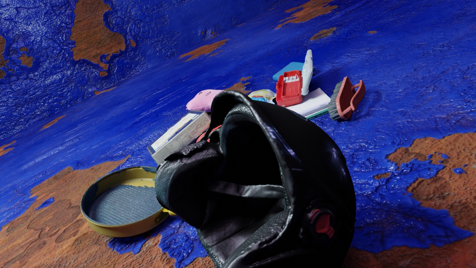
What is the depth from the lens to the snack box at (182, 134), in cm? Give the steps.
Opposite edges: (152, 158), (206, 113)
Real span across the line of sight ≈ 19.7 cm
Span in pixels = √((206 - 152)² + (158 - 113)²) = 70 px
Focal length ≈ 340 px
Distance = focal length × real span / span in pixels = 340 × 19.7 / 70 = 95.7 cm
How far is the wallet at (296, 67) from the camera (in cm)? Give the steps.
Opposite edges: (272, 78), (315, 67)
Real span across the line of sight ≈ 15.1 cm
Span in pixels = √((315 - 272)² + (78 - 67)²) = 44 px
Distance = focal length × real span / span in pixels = 340 × 15.1 / 44 = 116.7 cm
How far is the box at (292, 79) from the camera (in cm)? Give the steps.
Opposite edges: (308, 49), (295, 104)
Real span across the line of sight ≈ 16.7 cm
Span in pixels = √((308 - 295)² + (104 - 49)²) = 57 px
Distance = focal length × real span / span in pixels = 340 × 16.7 / 57 = 99.6 cm
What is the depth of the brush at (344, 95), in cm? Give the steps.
Opposite edges: (361, 79), (343, 119)
Real span across the line of sight ≈ 10.6 cm
Span in pixels = √((361 - 343)² + (119 - 79)²) = 44 px
Distance = focal length × real span / span in pixels = 340 × 10.6 / 44 = 81.9 cm
